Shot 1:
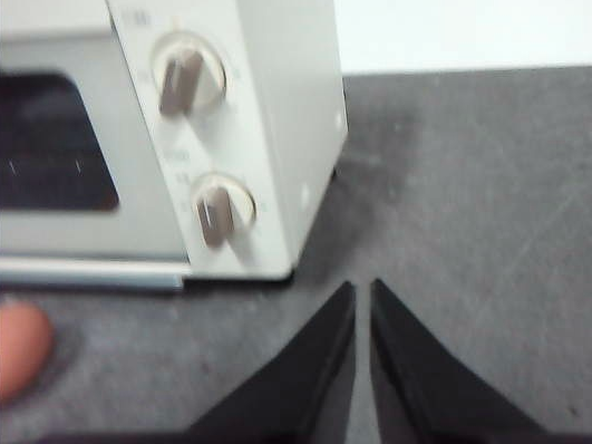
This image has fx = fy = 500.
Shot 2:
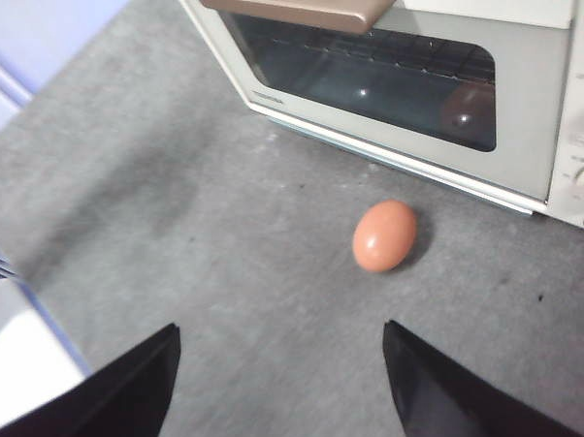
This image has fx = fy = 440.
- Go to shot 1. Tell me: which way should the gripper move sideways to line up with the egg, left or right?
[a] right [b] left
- [b] left
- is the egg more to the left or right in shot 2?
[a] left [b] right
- [b] right
